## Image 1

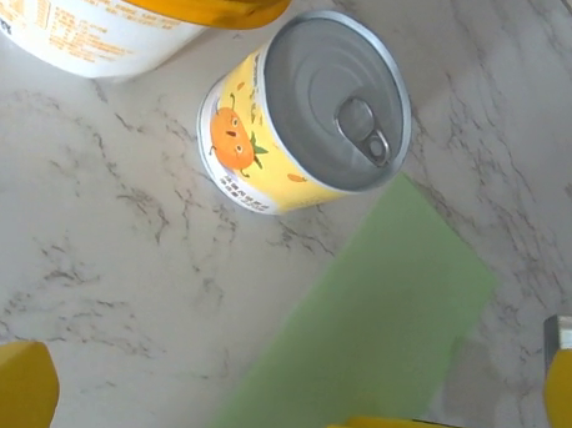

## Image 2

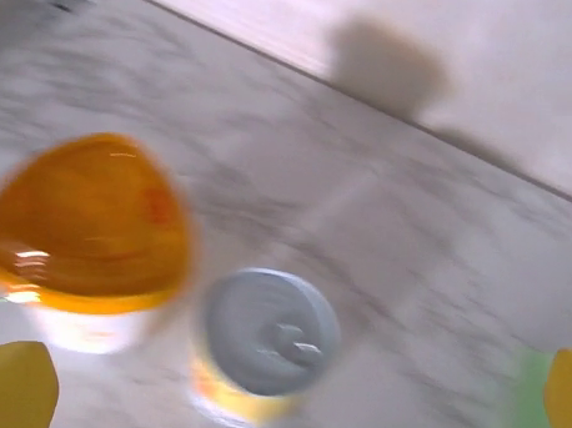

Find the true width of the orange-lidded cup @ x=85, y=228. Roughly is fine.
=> Approx. 9 cm
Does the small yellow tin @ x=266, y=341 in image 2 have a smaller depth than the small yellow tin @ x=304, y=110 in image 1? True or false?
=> False
